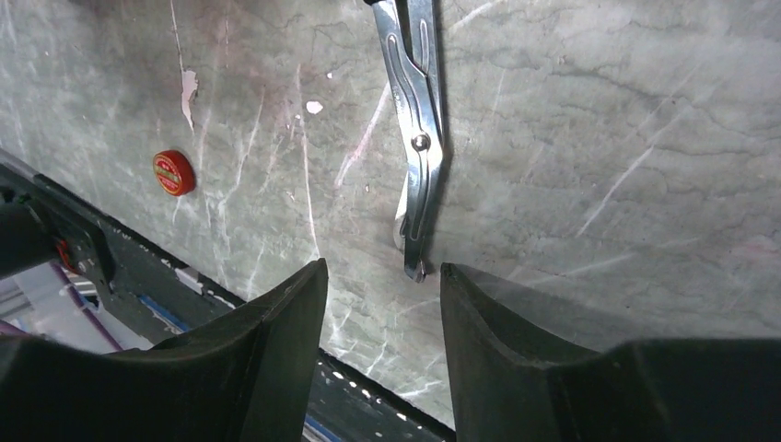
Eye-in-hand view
Q1. how much distance between gripper fingers and the scissors
Measure in cm.
A1. The fingertips are 8.0 centimeters from the scissors.

Q2. If the hand keeps moving straight where it points, how far until the fingertips are level with the small red round cap? Measure in cm.
A2. 7.7 centimeters forward.

Q3. Horizontal alignment with the small red round cap requires moving which way, left or right?
A3. Confirmed: left.

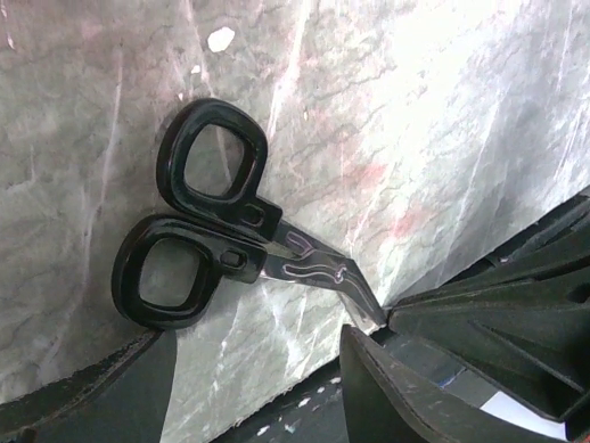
Q4. how much distance between gripper fingers and the scissors
Measure in cm.
A4. The fingertips are 2.6 centimeters from the scissors.

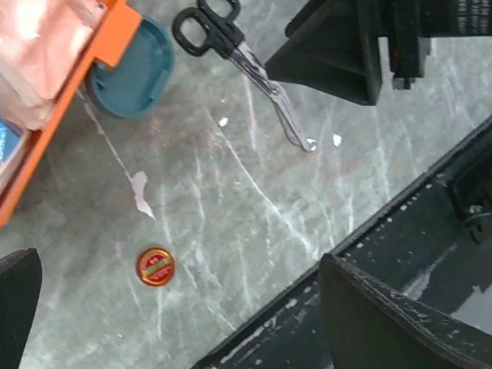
Q5. how much distance between gripper fingers and the scissors
Measure in cm.
A5. The fingertips are 25.9 centimeters from the scissors.

